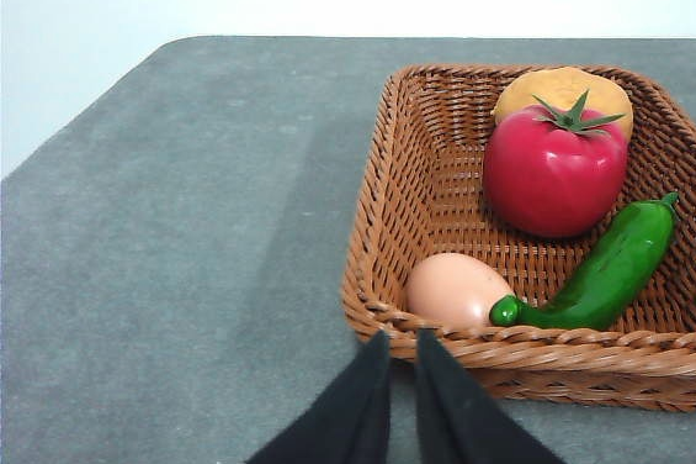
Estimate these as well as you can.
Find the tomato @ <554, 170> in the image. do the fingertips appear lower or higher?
In the image, the fingertips appear lower than the tomato @ <554, 170>.
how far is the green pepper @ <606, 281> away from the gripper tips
The green pepper @ <606, 281> is located 16.9 centimetres from the end effector's fingertips.
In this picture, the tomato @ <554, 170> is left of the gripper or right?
To center on the tomato @ <554, 170>, the arm must translate right.
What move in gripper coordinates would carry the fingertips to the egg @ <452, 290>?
Measured from the fingertips in the gripper's own frame, the egg @ <452, 290> lies 2.0 centimetres right, 4.5 centimetres down and 10.8 centimetres forward.
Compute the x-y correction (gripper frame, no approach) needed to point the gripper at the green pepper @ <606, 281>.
To center the green pepper @ <606, 281> on the tool axis, the gripper moves 9.4 centimetres right and 5.2 centimetres down.
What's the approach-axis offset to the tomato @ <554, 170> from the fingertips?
The axial distance from the jaws to the tomato @ <554, 170> is 17.5 centimetres.
